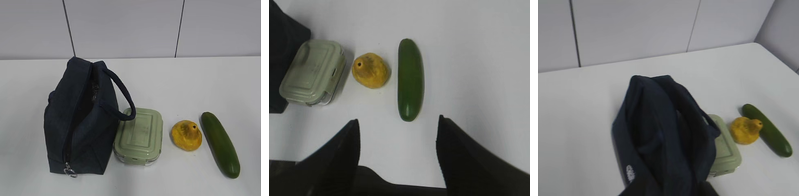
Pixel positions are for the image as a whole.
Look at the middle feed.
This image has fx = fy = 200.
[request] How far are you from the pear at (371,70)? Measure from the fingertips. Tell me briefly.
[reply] Approximately 26.1 cm.
